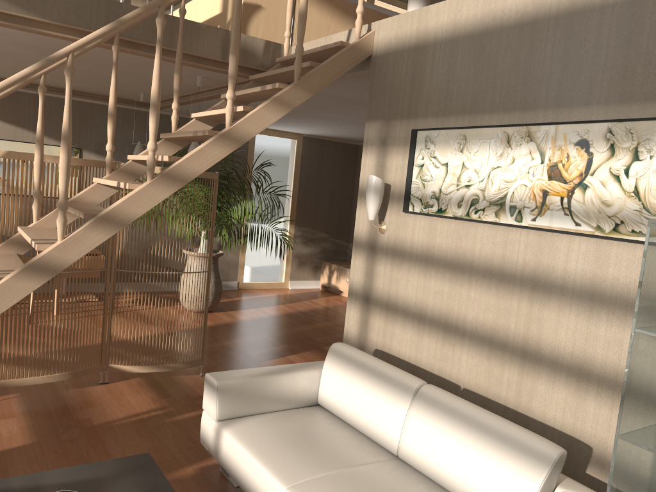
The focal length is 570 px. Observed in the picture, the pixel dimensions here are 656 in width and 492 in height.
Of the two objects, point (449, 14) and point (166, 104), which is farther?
point (166, 104)

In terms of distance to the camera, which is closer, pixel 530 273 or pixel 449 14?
pixel 530 273

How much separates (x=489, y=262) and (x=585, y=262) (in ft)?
1.70

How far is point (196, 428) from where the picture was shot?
363 centimetres

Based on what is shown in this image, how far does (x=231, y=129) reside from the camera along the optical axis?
3.21m

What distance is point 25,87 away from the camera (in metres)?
6.50

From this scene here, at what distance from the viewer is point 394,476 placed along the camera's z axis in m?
2.45

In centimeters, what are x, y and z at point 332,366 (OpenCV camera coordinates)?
(3, 67, 315)

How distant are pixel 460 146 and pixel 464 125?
0.11m

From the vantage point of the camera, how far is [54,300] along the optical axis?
12.6ft

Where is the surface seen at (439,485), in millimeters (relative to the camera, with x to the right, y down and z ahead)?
(476, 1018, 2418)

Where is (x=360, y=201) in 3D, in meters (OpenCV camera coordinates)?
(0.21, -0.29, 3.75)

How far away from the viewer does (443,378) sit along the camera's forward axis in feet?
10.1

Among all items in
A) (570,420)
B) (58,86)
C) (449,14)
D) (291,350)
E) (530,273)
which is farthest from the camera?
(58,86)

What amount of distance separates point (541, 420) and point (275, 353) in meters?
3.18

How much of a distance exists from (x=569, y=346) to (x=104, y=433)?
2687mm

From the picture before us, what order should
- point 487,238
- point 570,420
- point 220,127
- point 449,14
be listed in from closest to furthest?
point 570,420 → point 487,238 → point 449,14 → point 220,127

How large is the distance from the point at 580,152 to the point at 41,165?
308cm

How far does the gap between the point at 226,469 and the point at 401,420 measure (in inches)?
34.7

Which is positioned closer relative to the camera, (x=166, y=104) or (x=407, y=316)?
(x=407, y=316)

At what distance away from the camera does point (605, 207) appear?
2.35 meters

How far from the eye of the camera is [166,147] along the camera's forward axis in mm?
3955

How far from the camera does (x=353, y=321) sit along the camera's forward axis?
3.77 m
